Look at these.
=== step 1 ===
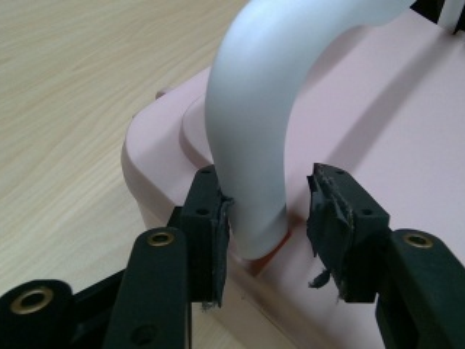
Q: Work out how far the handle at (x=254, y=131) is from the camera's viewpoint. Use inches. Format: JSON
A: {"answer_in": 2.8}
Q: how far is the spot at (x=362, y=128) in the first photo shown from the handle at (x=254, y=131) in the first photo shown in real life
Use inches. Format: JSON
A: {"answer_in": 3.5}
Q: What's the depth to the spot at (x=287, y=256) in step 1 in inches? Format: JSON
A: {"answer_in": 3.7}
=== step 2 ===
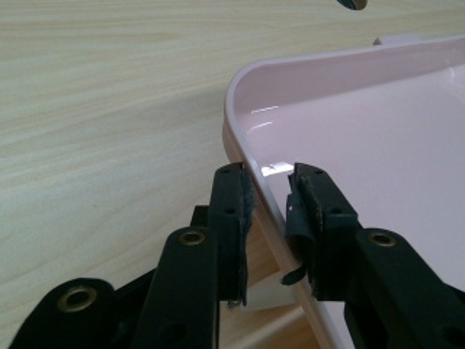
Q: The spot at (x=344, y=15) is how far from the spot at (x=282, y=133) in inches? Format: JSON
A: {"answer_in": 8.7}
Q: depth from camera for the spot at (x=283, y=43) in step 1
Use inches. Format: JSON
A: {"answer_in": 2.5}
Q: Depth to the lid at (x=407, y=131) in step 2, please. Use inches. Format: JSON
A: {"answer_in": 7.4}
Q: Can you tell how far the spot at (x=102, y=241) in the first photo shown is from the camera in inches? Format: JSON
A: {"answer_in": 9.8}
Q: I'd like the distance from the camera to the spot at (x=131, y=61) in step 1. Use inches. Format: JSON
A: {"answer_in": 14.1}
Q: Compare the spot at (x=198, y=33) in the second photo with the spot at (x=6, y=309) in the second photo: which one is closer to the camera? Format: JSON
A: {"answer": "spot at (x=6, y=309) in the second photo"}
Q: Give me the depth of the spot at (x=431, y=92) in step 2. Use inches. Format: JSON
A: {"answer_in": 7.9}
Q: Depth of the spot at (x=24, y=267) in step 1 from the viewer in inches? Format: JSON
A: {"answer_in": 9.2}
